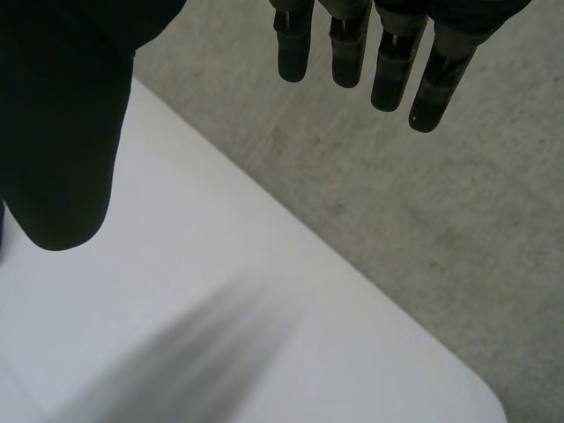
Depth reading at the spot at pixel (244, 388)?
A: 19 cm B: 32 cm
B

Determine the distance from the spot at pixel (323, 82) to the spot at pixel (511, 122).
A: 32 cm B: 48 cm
A

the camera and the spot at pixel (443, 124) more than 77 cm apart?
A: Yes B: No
B

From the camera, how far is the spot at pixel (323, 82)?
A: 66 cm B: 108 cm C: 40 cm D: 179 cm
A

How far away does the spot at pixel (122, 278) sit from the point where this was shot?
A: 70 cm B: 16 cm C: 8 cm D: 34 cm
D

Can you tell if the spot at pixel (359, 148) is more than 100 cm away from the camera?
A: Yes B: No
B

